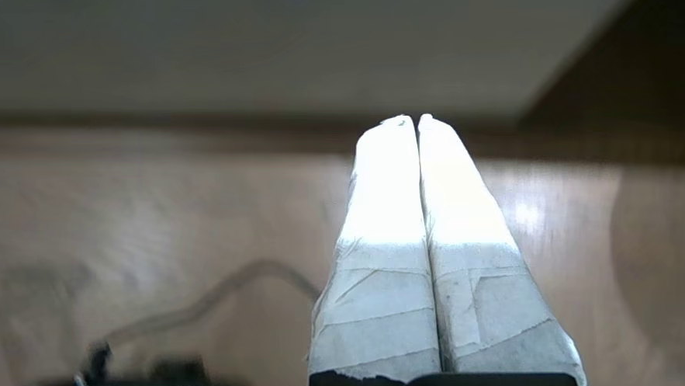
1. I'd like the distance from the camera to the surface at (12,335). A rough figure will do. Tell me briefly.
Its depth is about 94 cm.
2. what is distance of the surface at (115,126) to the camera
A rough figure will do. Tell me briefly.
I'd say 98 cm.
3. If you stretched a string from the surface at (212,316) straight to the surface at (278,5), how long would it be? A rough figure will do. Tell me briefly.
Looks like 62 cm.
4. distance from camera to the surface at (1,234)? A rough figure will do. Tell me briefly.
97 cm or so.
